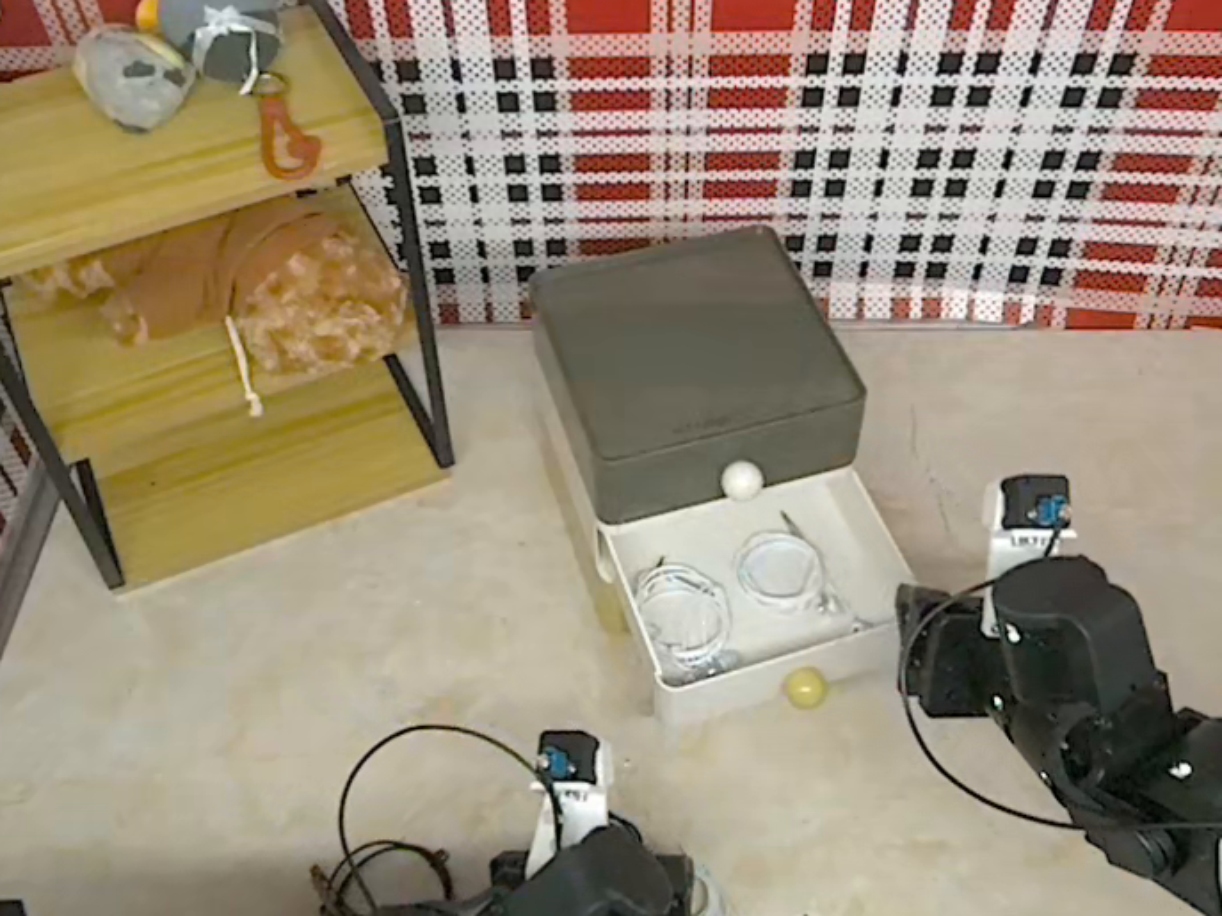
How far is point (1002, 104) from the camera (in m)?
1.107
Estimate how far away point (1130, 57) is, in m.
1.067
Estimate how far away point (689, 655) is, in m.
0.921
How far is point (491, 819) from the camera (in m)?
0.929
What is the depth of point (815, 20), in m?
1.035
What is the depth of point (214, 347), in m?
0.966
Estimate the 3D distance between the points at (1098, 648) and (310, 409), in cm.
76.4
